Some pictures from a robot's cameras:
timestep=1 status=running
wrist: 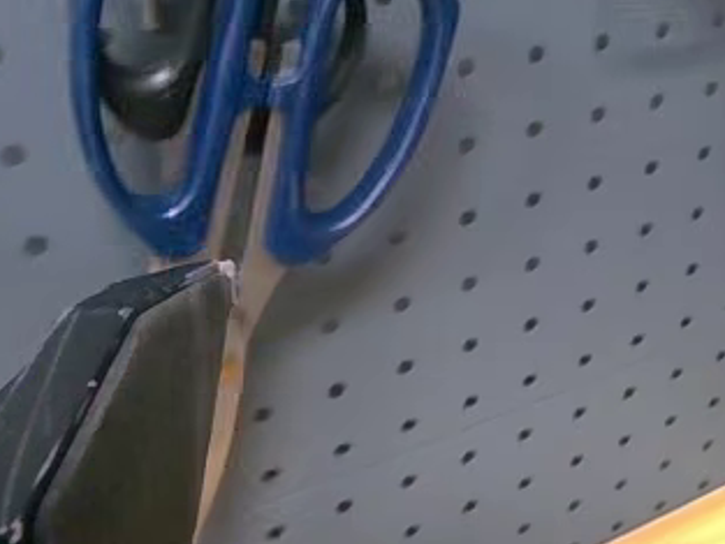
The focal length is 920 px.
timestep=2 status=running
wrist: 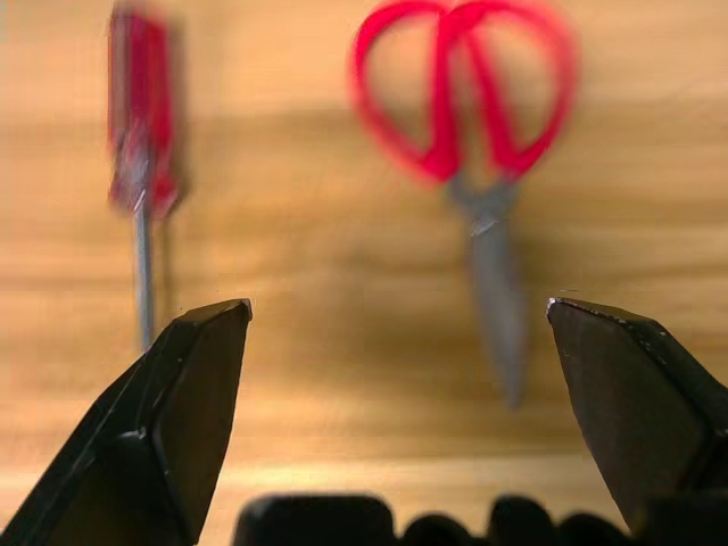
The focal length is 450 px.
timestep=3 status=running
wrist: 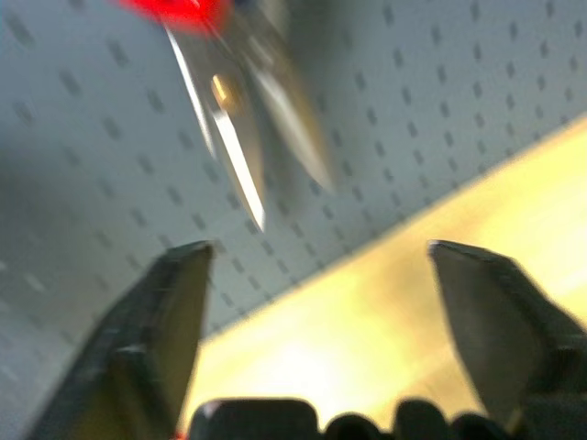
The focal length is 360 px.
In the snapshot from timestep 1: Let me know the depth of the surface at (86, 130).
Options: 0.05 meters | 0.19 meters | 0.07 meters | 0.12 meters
0.19 meters

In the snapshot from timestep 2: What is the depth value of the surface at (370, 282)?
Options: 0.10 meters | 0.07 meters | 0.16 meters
0.16 meters

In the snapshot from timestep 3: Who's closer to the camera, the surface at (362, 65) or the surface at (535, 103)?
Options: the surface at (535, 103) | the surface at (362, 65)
the surface at (362, 65)

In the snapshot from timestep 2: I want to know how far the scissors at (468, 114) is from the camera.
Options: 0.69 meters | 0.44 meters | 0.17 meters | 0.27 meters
0.17 meters

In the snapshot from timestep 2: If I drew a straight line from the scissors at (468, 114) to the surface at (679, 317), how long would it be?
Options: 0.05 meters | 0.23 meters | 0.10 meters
0.10 meters

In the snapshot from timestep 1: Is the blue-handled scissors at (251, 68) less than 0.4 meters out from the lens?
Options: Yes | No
Yes

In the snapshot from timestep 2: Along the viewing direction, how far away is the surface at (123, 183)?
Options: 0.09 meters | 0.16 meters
0.16 meters

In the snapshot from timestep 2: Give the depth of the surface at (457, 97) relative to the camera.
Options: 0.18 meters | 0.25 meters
0.18 meters

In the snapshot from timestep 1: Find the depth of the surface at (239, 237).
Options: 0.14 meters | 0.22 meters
0.22 meters

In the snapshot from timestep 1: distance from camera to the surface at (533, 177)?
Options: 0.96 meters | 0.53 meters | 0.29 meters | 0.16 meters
0.29 meters

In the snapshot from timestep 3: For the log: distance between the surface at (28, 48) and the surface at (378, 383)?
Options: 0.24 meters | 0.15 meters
0.24 meters

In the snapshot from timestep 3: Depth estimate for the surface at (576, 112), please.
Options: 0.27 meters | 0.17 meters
0.27 meters

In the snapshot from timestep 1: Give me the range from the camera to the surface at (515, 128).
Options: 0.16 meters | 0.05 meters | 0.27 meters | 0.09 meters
0.27 meters

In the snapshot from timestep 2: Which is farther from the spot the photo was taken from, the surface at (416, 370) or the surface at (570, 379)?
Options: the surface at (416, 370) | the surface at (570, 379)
the surface at (416, 370)

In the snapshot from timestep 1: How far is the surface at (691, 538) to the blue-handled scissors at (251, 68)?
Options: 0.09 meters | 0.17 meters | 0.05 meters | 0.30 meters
0.30 meters

